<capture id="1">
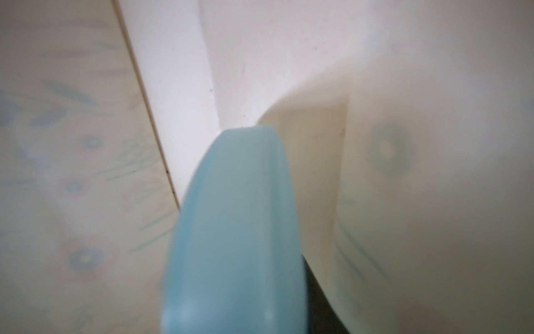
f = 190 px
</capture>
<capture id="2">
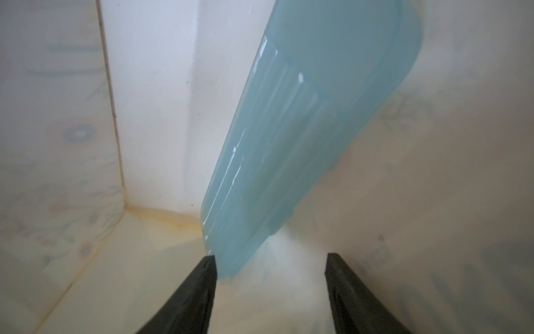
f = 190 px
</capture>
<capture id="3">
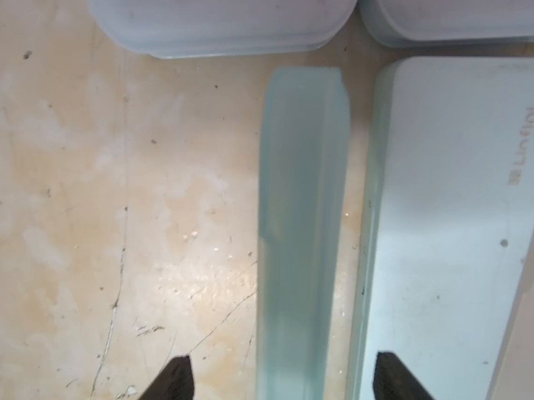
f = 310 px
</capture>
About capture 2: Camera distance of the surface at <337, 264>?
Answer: 9.1 centimetres
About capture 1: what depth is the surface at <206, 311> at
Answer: 6.4 centimetres
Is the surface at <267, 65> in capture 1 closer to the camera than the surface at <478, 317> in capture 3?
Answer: yes
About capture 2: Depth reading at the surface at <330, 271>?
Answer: 9.5 centimetres
